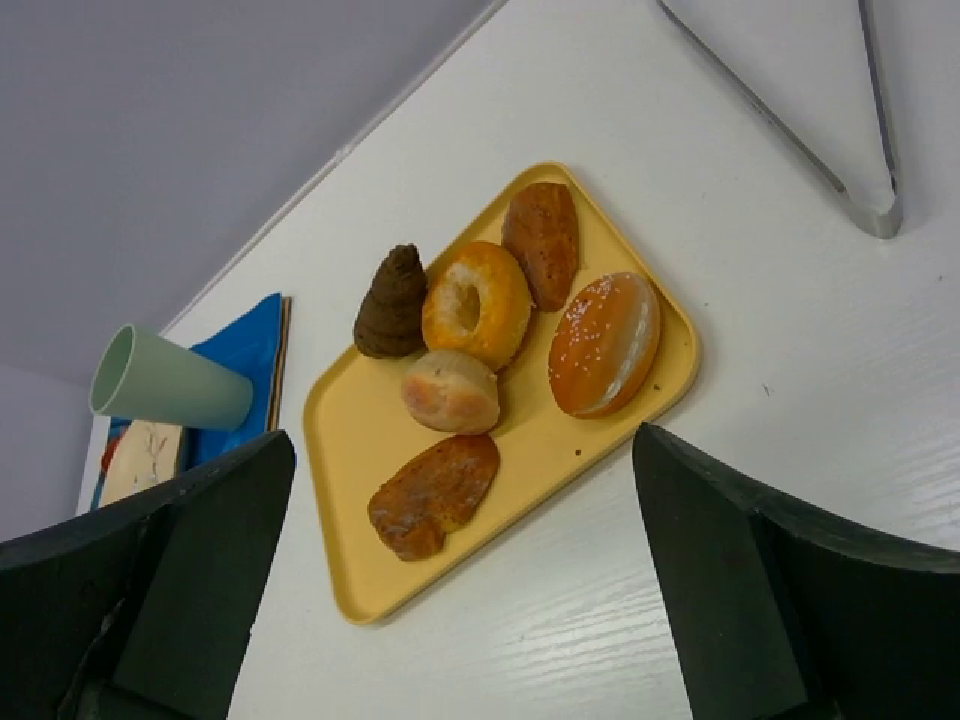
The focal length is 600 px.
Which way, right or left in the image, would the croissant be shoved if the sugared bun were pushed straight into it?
left
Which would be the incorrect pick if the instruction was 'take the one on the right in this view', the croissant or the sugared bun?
the croissant
